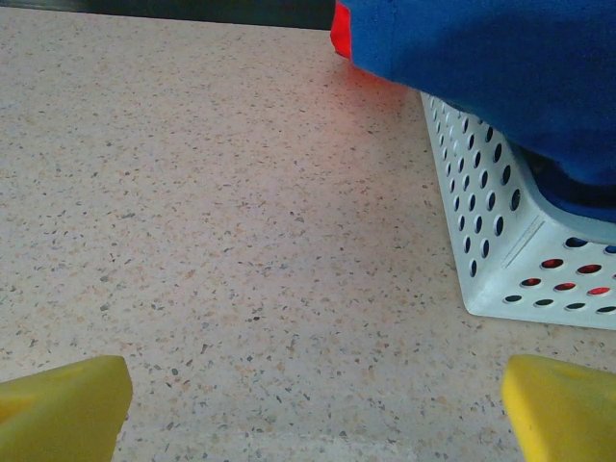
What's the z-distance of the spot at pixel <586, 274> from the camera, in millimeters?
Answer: 148mm, roughly.
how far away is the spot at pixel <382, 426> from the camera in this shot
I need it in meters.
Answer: It's roughly 0.156m from the lens.
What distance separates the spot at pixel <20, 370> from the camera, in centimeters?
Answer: I'd say 16.2cm.
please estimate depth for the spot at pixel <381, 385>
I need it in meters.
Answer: About 0.167m.
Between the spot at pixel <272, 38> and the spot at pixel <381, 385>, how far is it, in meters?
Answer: They're about 0.353m apart.
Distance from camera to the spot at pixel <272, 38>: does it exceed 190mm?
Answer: Yes
